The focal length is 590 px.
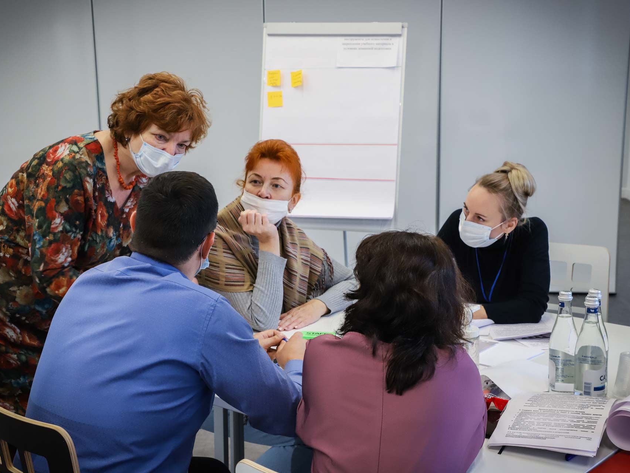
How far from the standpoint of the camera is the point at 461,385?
1120 millimetres

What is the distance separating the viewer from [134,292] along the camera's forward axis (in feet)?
3.75

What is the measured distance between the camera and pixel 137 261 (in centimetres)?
120

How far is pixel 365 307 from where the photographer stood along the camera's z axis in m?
1.15

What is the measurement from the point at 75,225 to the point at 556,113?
11.1 feet

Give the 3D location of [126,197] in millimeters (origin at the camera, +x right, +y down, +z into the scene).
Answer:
(-661, -136, 2075)

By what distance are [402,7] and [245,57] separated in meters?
1.14

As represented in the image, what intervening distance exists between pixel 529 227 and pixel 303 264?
0.86 metres

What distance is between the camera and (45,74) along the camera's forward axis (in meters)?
4.48

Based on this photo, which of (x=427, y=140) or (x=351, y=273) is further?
(x=427, y=140)

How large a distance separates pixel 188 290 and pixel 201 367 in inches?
5.9

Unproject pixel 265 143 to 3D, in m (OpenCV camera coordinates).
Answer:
(-0.18, -0.33, 2.11)

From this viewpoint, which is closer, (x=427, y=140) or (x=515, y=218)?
(x=515, y=218)

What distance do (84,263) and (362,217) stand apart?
5.18 ft

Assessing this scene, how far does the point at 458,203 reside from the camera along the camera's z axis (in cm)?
421

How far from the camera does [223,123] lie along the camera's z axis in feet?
14.2

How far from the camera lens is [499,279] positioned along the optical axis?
2.28m

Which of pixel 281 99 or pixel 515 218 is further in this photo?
pixel 281 99

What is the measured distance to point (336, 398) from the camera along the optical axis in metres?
1.12

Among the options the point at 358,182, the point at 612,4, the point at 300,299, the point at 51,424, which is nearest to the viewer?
the point at 51,424

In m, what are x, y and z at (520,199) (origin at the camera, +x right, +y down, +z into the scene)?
(0.75, -0.13, 2.19)

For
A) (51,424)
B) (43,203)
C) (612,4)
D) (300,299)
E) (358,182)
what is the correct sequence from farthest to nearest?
1. (612,4)
2. (358,182)
3. (300,299)
4. (43,203)
5. (51,424)

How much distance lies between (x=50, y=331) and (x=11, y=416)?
0.20m
